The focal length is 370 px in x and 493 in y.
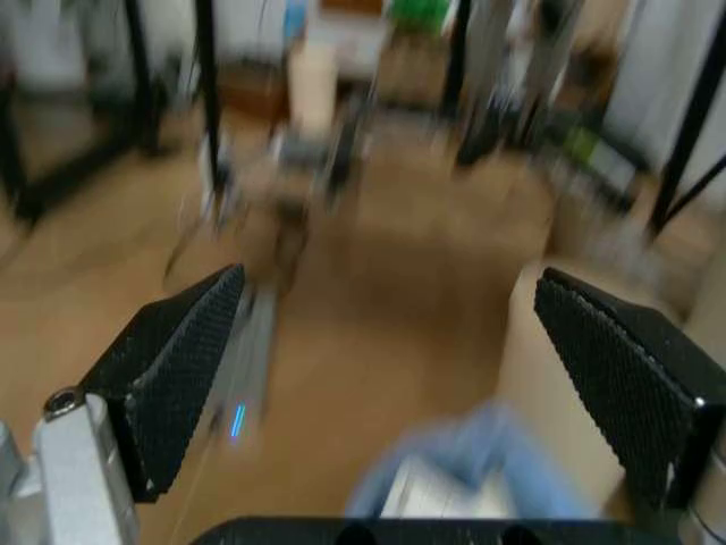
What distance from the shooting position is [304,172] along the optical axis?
1457 mm

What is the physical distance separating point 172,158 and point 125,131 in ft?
0.78

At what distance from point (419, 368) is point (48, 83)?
2.62m

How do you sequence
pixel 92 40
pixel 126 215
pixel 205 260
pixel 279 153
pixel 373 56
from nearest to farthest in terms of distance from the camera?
pixel 205 260 → pixel 126 215 → pixel 279 153 → pixel 373 56 → pixel 92 40

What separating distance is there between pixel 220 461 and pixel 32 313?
1.855 feet

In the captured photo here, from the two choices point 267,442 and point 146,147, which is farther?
point 146,147

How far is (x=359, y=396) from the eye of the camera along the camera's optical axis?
29.13 inches

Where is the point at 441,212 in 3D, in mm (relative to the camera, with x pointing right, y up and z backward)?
(304, 168, -1361)

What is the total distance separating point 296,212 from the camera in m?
1.25

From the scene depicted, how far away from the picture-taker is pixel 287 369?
0.77 metres

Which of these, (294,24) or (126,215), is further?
(294,24)

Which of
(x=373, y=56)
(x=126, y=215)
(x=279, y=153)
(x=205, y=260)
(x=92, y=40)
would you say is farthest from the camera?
(x=92, y=40)

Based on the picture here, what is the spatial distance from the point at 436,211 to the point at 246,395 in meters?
0.92

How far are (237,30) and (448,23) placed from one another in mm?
1386

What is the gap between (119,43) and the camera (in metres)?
2.26

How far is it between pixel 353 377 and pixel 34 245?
0.93m

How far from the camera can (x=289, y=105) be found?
1.88 meters

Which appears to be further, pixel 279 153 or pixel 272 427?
pixel 279 153

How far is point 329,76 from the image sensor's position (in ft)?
5.81

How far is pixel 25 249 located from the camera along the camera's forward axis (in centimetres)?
98.4

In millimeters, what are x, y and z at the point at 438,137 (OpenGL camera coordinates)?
(407, 524, -1899)

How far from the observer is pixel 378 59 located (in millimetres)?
1997

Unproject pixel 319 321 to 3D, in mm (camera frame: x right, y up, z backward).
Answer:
(-96, -87, -882)
